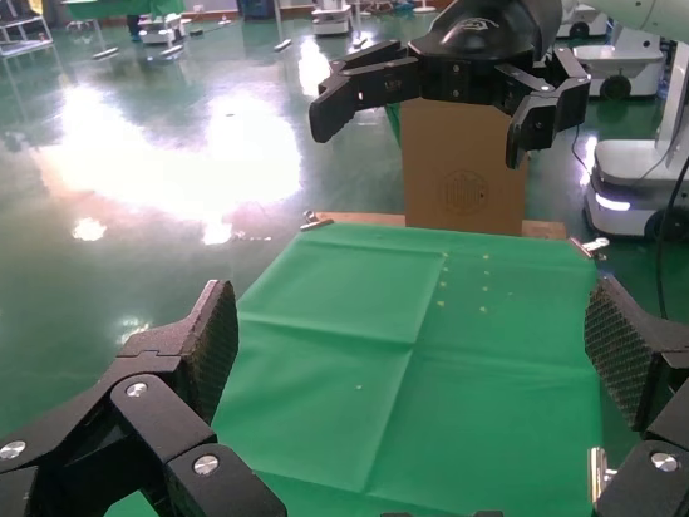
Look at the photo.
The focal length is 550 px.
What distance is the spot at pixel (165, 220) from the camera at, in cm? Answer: 249.5cm.
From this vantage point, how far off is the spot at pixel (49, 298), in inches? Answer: 81.3in.
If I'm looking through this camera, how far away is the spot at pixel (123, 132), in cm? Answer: 341.2cm.
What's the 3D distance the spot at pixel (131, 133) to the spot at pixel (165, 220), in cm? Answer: 119.3cm.
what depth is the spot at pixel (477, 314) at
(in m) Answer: 0.842m.
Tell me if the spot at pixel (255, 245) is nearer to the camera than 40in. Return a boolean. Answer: False
